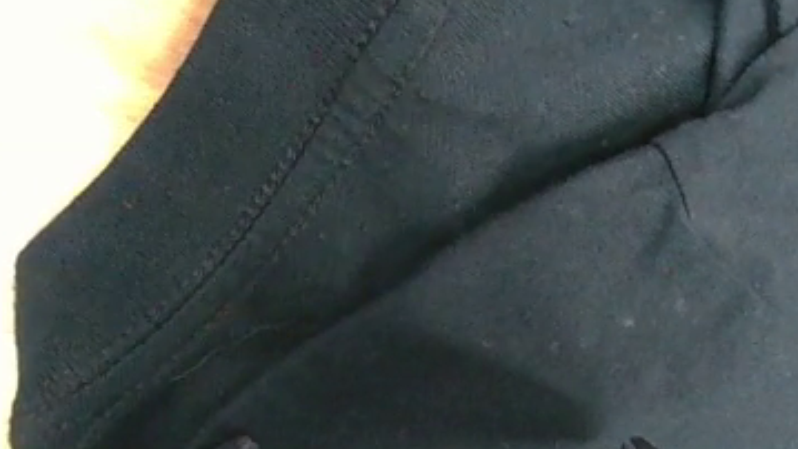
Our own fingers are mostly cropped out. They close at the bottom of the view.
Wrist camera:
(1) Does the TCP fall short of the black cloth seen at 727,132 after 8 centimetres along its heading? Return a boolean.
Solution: false
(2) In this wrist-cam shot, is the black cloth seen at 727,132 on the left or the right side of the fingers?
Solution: right
